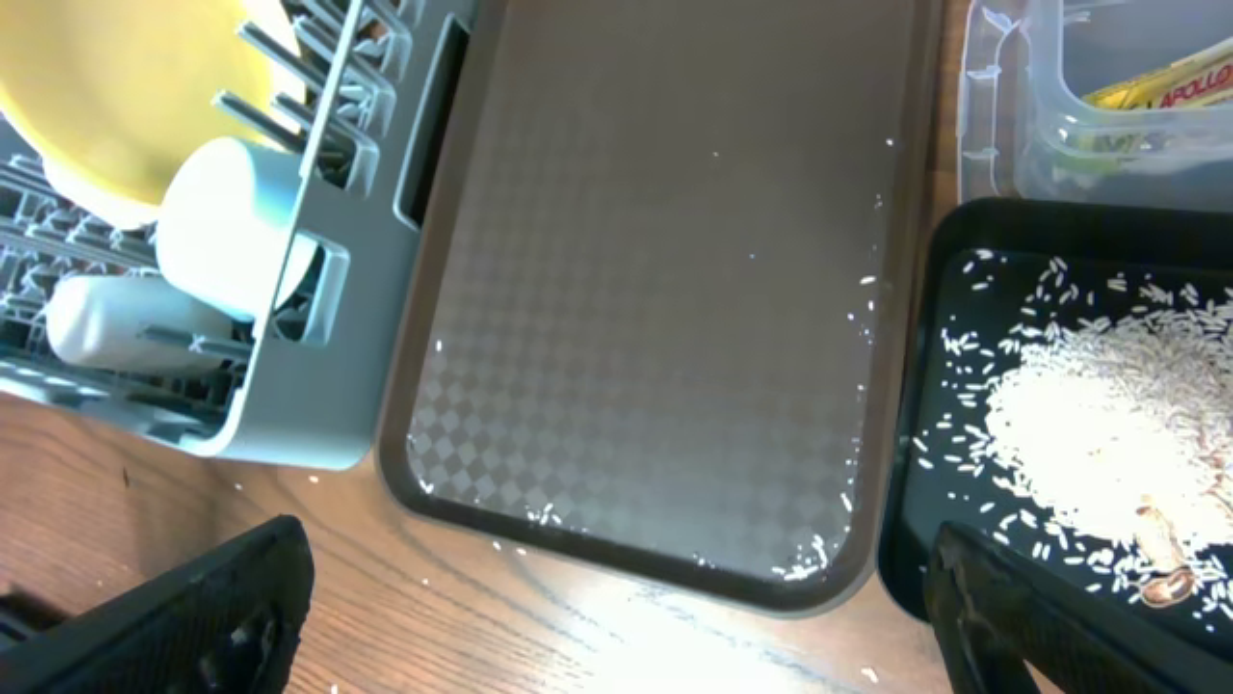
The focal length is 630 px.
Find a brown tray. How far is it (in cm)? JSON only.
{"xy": [644, 386], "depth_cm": 35.5}
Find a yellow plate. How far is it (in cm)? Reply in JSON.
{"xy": [118, 66], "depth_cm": 38.4}
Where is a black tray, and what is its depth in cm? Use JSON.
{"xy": [1162, 243], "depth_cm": 27.7}
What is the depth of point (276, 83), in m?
0.450
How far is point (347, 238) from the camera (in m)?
0.384
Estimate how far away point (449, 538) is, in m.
0.385
